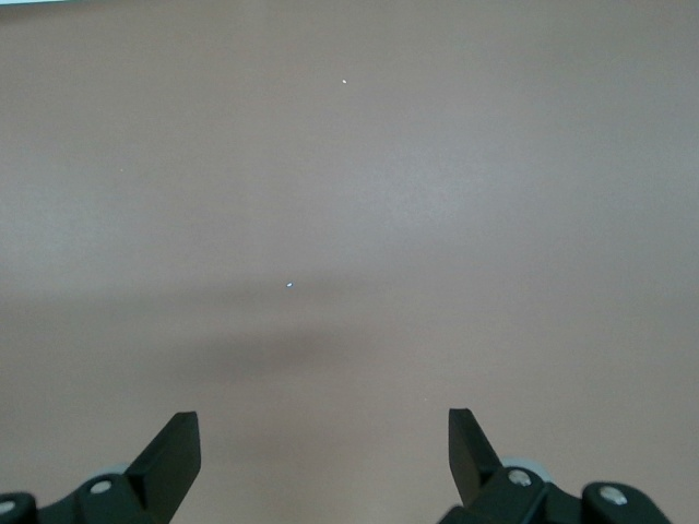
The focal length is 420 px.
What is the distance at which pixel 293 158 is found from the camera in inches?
23.47

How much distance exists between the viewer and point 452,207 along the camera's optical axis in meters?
0.60

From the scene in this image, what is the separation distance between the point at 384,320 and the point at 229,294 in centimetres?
22.9

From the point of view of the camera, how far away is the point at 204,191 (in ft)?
1.98

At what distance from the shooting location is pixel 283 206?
23.74 inches

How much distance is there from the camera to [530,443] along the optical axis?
63.1 centimetres

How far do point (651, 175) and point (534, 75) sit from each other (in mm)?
218

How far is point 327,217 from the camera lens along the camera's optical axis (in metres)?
0.60

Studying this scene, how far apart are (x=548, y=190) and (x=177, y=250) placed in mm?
538

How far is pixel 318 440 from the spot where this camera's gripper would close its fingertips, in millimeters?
516

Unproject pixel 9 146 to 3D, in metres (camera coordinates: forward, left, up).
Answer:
(0.599, 0.491, 0.167)

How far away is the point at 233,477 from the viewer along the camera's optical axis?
64.2 cm

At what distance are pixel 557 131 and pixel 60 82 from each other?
70.2cm

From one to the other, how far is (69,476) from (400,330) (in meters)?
0.56

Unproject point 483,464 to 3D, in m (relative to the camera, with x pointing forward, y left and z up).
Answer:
(0.114, -0.036, -0.055)

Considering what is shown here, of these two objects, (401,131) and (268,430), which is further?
(268,430)

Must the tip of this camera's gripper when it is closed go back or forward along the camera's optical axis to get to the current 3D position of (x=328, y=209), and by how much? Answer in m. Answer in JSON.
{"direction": "forward", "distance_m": 0.439}

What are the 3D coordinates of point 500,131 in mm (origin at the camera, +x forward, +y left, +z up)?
(589, -208, 185)

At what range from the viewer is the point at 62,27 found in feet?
1.91

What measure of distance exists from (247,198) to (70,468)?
500 mm

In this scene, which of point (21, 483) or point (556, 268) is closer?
point (556, 268)

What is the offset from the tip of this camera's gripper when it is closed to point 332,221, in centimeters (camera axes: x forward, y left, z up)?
(44.0, 1.7, 12.1)

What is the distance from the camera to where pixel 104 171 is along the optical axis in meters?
0.60

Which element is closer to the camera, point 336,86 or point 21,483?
point 336,86

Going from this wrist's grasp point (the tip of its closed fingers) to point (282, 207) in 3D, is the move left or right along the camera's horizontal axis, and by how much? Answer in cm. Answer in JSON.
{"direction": "left", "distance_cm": 8.9}
